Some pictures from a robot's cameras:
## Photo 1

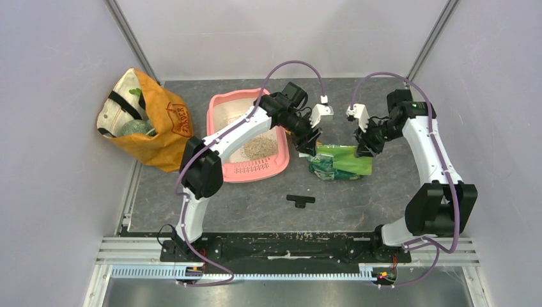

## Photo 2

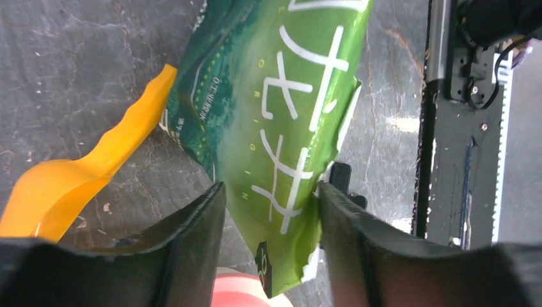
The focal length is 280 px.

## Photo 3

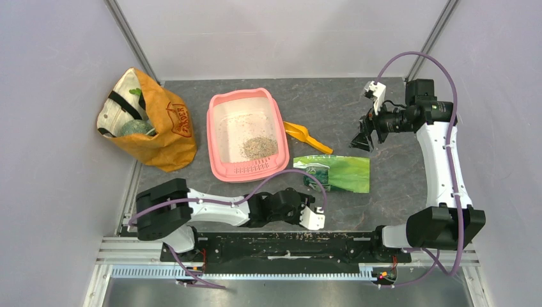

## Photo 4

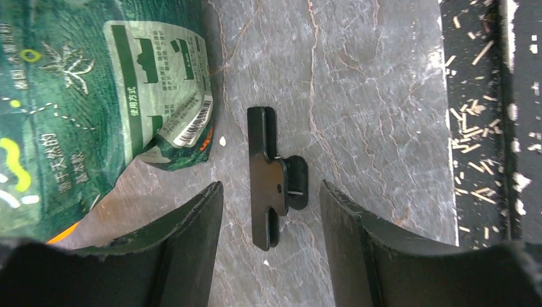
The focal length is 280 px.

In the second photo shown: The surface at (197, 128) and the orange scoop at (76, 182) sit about 11.3 centimeters from each other.
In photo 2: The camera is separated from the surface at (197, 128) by 17.5 centimeters.
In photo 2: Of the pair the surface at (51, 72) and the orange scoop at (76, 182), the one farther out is the surface at (51, 72).
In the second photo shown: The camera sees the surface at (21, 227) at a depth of 19.1 centimeters.
